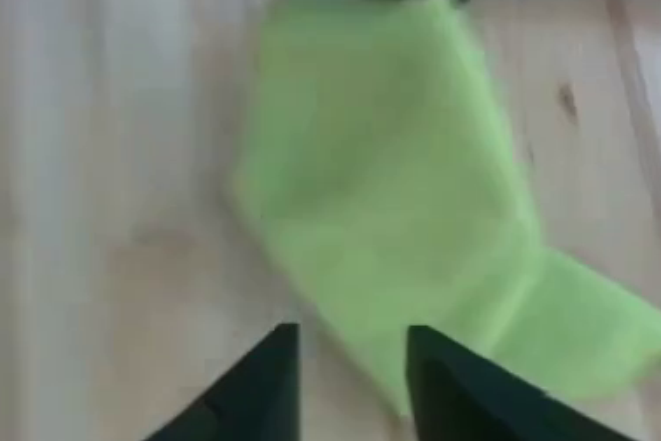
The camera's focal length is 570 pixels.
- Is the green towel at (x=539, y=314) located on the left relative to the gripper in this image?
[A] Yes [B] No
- [B] No
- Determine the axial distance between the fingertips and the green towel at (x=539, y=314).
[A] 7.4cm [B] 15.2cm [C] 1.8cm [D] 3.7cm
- [B] 15.2cm
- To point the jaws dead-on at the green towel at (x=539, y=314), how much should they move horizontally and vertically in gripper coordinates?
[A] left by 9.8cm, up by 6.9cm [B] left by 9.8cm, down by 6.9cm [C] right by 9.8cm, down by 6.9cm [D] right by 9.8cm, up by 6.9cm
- [C] right by 9.8cm, down by 6.9cm
